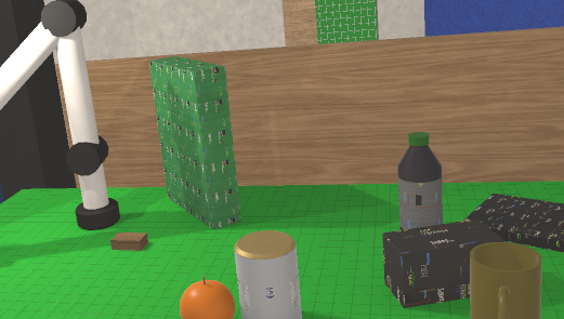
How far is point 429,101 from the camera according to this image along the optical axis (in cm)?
145.4

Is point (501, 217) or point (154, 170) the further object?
point (154, 170)

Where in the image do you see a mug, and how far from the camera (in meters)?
(503,300), 0.668 meters

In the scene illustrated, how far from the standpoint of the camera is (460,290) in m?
0.845

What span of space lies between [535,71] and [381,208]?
0.510 m

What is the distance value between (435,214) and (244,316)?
35.8 centimetres

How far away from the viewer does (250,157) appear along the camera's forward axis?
1561 millimetres

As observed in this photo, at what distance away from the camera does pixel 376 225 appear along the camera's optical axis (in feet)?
3.544

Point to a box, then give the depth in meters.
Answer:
(196, 138), 1.078 meters

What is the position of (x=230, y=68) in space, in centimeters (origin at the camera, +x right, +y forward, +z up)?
(-12.0, 150.0, 21.0)

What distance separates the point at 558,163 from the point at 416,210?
60.4 cm

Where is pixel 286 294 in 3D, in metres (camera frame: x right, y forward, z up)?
(0.004, 0.776, -0.158)

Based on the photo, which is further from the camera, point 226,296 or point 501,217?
point 501,217

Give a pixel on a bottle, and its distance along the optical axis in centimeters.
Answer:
(419, 185), 98.3 centimeters

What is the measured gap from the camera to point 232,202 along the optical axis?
3.663ft

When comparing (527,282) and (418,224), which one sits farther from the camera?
(418,224)

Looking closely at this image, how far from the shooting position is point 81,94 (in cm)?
108.5

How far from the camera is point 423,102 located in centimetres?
145.7

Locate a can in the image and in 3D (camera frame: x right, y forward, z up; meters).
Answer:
(269,283), at (-0.016, 0.764, -0.144)

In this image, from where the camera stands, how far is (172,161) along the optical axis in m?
1.202

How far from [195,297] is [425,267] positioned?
11.19 inches
